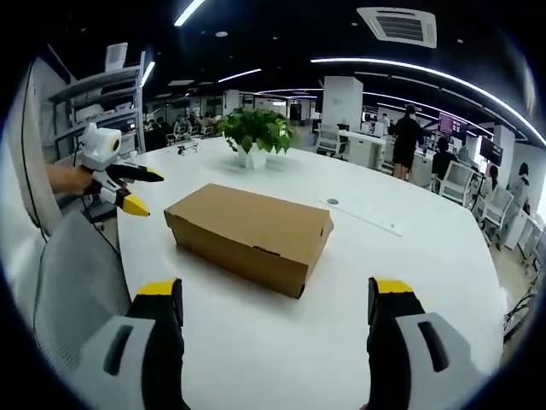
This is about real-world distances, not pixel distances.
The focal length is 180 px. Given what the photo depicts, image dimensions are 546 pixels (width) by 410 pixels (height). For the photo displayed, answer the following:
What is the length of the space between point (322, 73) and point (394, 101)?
9.137 ft

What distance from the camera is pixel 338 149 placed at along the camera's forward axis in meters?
3.132

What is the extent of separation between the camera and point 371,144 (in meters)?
2.669

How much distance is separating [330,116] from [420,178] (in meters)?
3.813

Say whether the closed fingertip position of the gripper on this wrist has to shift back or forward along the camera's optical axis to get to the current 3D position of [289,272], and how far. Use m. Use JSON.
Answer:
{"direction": "forward", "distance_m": 0.108}

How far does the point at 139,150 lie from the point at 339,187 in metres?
2.308

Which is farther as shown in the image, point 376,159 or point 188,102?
point 188,102

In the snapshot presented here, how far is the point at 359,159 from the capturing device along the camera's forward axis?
2874 millimetres

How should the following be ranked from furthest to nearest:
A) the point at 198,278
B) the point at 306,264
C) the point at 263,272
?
the point at 198,278, the point at 263,272, the point at 306,264

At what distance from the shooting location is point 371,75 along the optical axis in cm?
377.0

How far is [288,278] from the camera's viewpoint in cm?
24.3

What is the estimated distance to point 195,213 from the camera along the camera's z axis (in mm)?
313

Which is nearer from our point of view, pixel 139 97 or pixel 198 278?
pixel 198 278

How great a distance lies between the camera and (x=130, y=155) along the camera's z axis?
1068mm

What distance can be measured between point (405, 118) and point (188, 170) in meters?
2.820

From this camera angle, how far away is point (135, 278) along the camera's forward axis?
255mm

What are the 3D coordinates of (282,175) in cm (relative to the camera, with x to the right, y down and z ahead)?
(3.9, -11.4, 77.2)

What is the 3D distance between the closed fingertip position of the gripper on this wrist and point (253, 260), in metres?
0.140

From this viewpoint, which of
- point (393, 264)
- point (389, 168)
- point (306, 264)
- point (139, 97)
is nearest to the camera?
point (306, 264)

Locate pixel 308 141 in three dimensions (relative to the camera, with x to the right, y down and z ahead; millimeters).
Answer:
(959, -1673, 4718)

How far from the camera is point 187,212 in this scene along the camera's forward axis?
1.037 ft

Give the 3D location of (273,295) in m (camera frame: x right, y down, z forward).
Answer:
(0.000, 0.154, 0.266)

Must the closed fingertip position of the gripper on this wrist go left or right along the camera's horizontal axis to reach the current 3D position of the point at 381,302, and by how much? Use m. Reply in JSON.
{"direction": "right", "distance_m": 0.044}

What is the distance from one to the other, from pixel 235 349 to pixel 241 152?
0.800m

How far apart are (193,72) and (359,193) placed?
6064 mm

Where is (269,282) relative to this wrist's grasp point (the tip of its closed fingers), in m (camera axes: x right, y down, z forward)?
(-0.019, 0.075, 0.144)
